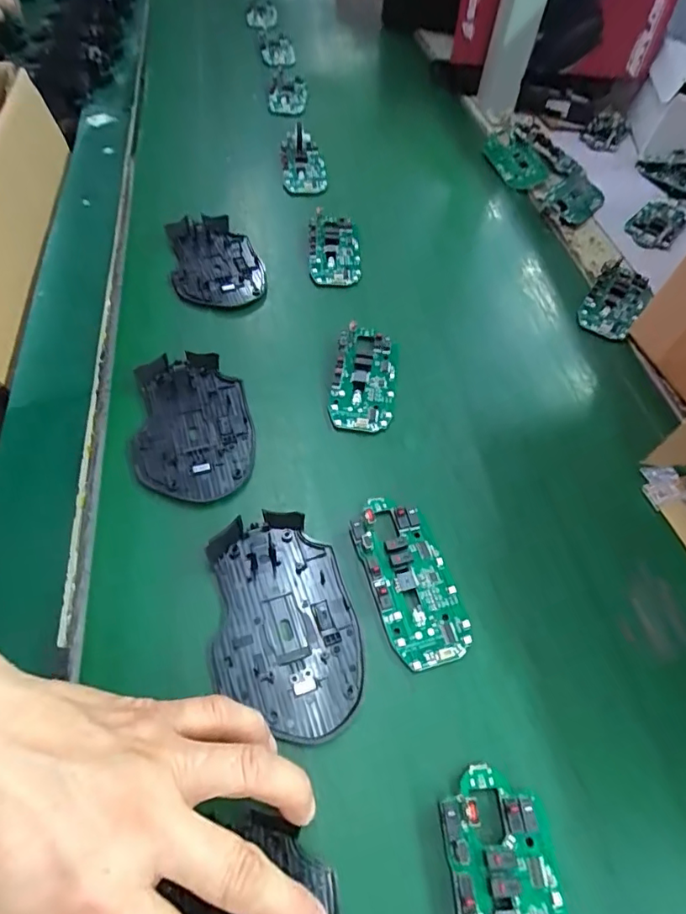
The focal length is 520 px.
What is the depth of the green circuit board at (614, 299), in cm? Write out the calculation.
Edge pixels: (623, 259), (582, 329)
True size ≈ 6.8 cm
Size in pixels = √((623 - 582)² + (329 - 259)²) = 81 px
Depth = focal length × true size / size in pixels = 520 × 6.8 / 81 = 43.7 cm
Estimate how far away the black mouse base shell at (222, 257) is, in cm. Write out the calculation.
Edge pixels: (171, 273), (266, 273)
True size ≈ 8.1 cm
Size in pixels = 266 - 171 = 95 px
Depth = focal length × true size / size in pixels = 520 × 8.1 / 95 = 44.3 cm
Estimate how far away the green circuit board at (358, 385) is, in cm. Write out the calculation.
Edge pixels: (370, 330), (357, 433)
True size ≈ 7.4 cm
Size in pixels = √((370 - 357)² + (433 - 330)²) = 104 px
Depth = focal length × true size / size in pixels = 520 × 7.4 / 104 = 37.0 cm
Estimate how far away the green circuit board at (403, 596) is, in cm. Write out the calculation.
Edge pixels: (376, 497), (444, 665)
True size ≈ 10.2 cm
Size in pixels = √((444 - 376)² + (665 - 497)²) = 181 px
Depth = focal length × true size / size in pixels = 520 × 10.2 / 181 = 29.3 cm
